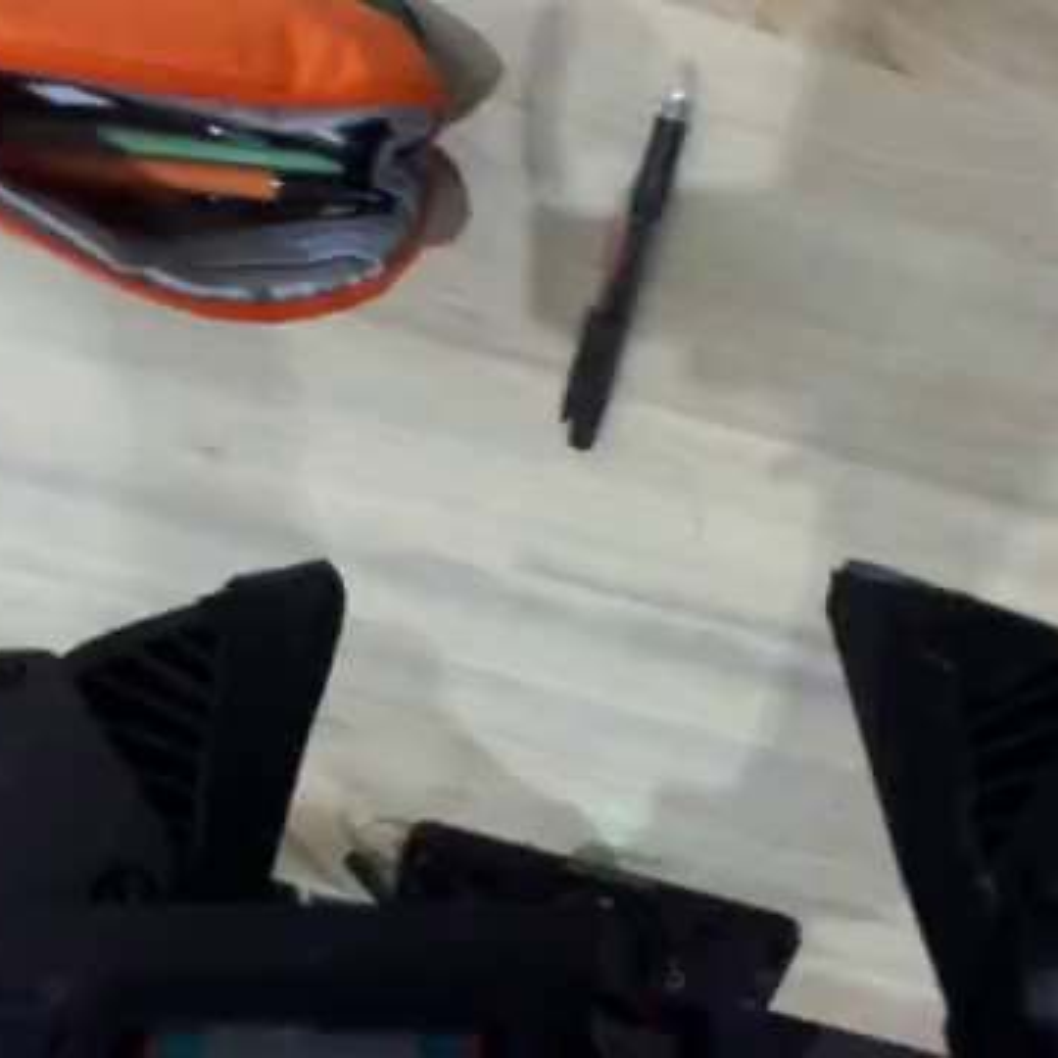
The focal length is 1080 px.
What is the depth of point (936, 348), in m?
0.40
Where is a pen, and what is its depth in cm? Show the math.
Location: (624, 268)
Endpoints: (570, 443), (687, 77)
Apparent span = √((687 − 570)² + (443 − 77)²) = 384 px
Physical span ≈ 13.9 cm
Distance from the camera = focal length × physical span ÷ apparent span = 1080 × 13.9 ÷ 384 = 39.1 cm
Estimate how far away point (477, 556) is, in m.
0.46
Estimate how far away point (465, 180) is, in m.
0.38
